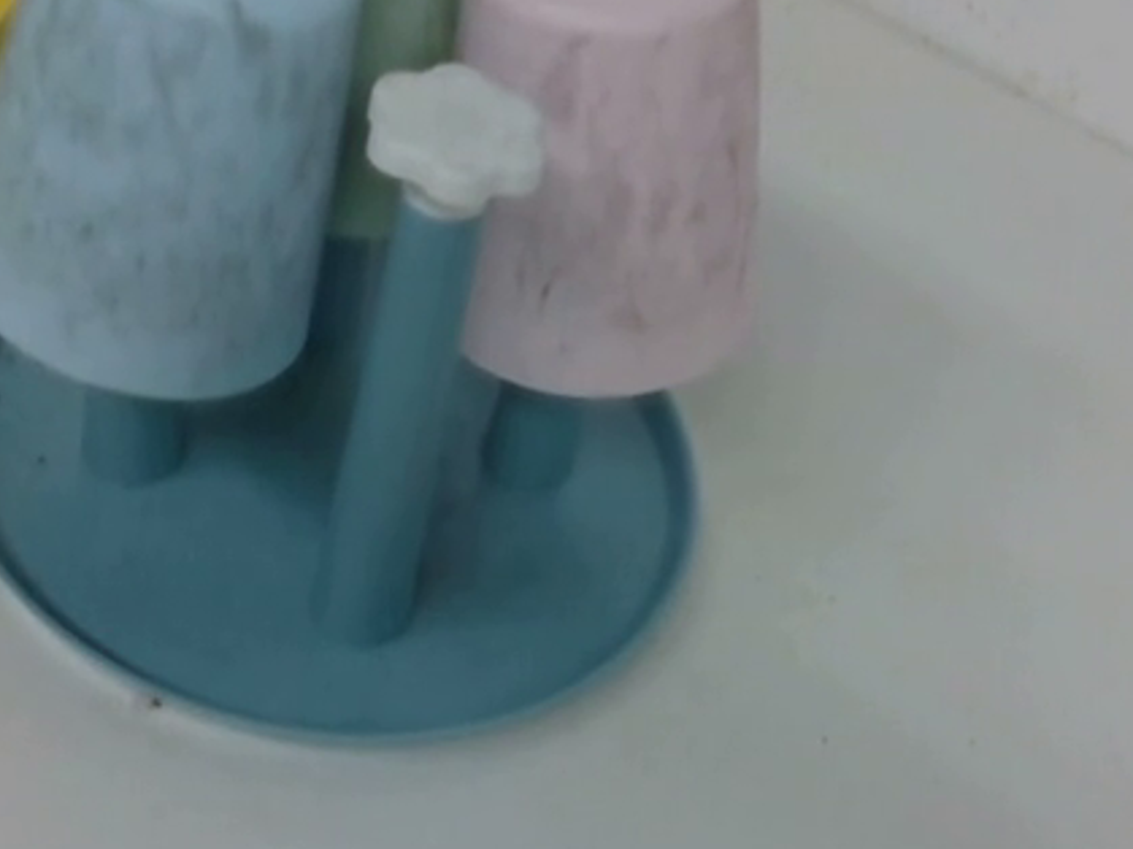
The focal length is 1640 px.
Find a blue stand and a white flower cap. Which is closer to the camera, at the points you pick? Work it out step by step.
Blue stand: pixel (217, 615), depth ≈ 38.3 cm
White flower cap: pixel (455, 133), depth ≈ 28.3 cm
Depths: 28.3 < 38.3
Answer: white flower cap
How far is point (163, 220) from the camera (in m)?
0.312
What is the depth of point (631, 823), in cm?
37.7
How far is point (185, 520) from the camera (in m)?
0.397
